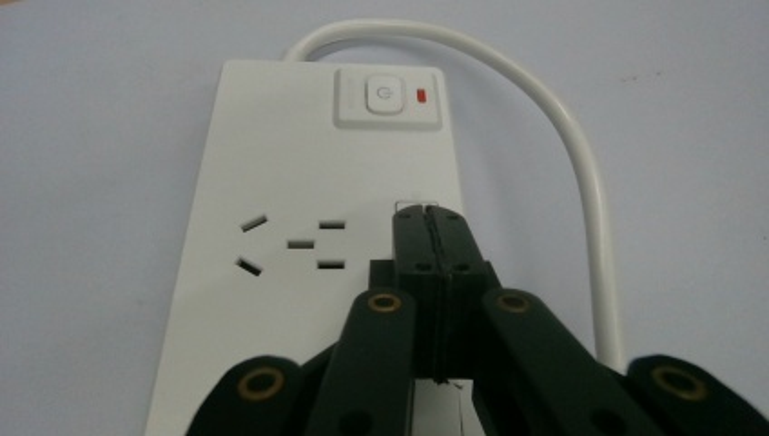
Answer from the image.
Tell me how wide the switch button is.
Best guess: 1.3 cm.
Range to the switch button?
Its depth is about 14.3 cm.
